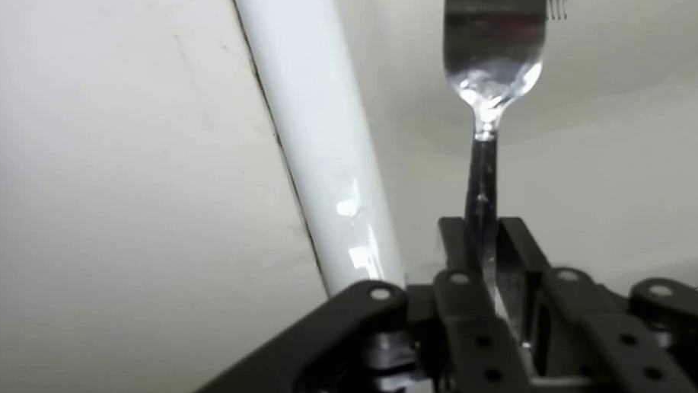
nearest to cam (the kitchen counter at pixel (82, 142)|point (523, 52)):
point (523, 52)
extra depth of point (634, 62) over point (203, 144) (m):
0.17
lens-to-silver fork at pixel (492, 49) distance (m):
0.15
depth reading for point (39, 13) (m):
0.27
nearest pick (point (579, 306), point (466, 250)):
point (579, 306)
